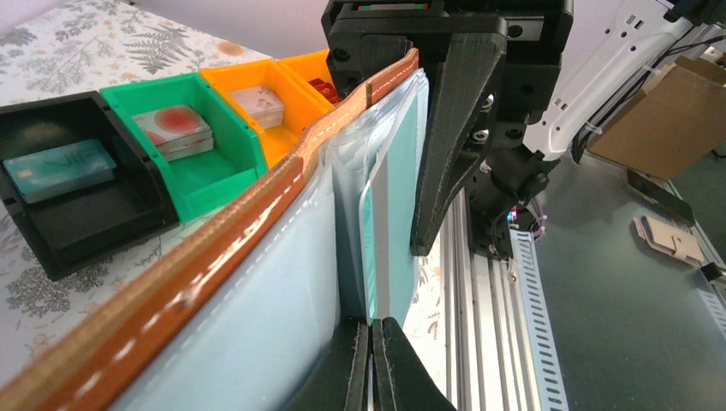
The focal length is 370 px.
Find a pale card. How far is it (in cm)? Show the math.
Position in the image: (259, 104)
Edge pixels: (245, 88), (281, 124)
Span in pixels = sqrt((281 - 245)**2 + (124 - 88)**2) = 51 px
Physical span ~ 7.4 cm
Distance = focal length * physical span / span in pixels = 370 * 7.4 / 51 = 53.7 cm
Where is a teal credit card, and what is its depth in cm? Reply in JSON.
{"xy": [58, 169], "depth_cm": 40.9}
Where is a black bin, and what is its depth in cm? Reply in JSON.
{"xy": [76, 227], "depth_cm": 39.6}
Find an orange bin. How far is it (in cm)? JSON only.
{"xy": [278, 141], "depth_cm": 56.7}
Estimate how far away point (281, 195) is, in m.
0.073
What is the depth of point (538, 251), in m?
0.598
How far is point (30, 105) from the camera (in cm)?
38.2
